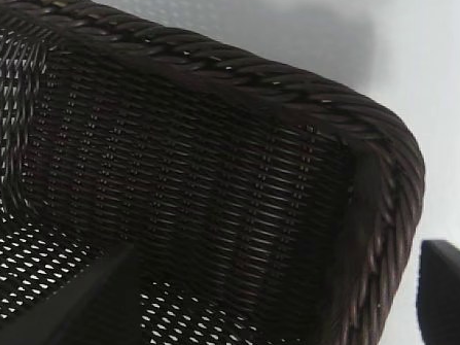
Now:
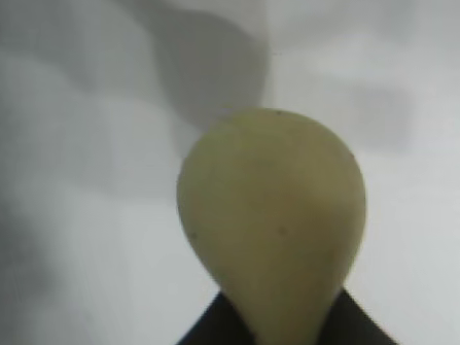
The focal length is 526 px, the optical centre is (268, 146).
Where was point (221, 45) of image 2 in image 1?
out of view
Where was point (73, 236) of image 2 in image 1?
[406, 305]
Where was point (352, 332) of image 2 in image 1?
on the gripper
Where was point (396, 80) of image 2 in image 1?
out of view
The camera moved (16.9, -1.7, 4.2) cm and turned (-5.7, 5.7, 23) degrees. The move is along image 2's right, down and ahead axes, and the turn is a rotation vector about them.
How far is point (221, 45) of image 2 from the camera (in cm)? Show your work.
Same point in image 1: out of view, so can't triangulate
Estimated depth ≈ 23.8 cm
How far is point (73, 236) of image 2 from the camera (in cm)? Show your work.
Same point in image 1: (406, 305)
Lens distortion: small
With the camera's turn undone = (406, 305) rotated by (5.7, -5.7, -23) degrees = (389, 195)
Parallax in x = 389 - 73 = 316 px
Pixels from centre = 389 - 268 = 121 px
Depth = (focal length * move right - pixels from centre * move ahead) / parallax = (526 * 16.9 - 121 * 4.2) / 316 = (8889.4 - 508.2) / 316 = 8381.2 / 316 = 26.5 cm
